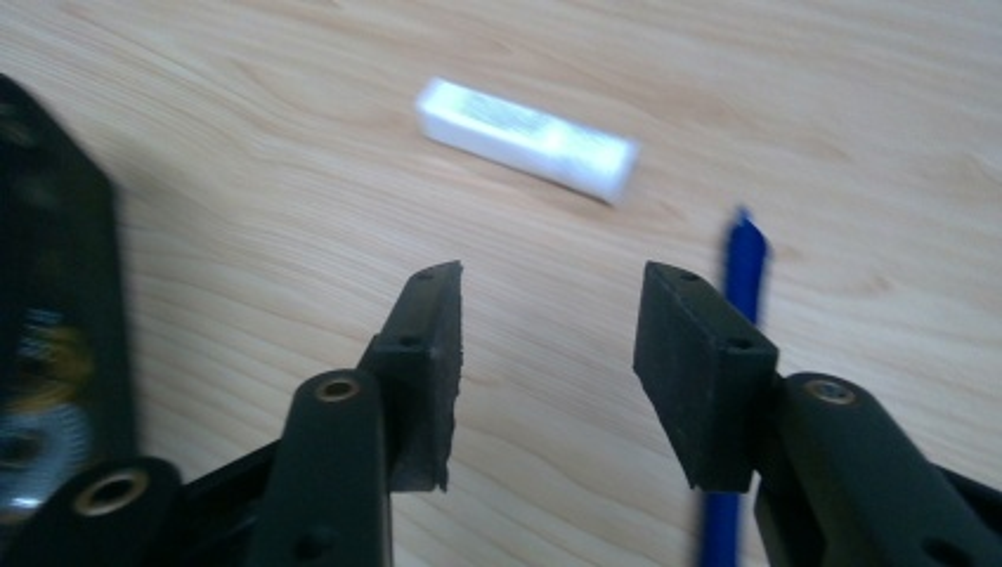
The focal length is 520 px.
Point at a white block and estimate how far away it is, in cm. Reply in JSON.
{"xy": [528, 140], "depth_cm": 20.1}
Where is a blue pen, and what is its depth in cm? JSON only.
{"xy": [743, 265], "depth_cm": 18.8}
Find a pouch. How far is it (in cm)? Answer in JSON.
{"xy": [48, 320], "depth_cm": 16.6}
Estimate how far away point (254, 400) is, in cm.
17.7
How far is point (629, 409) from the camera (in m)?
0.173
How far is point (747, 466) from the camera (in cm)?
7.5
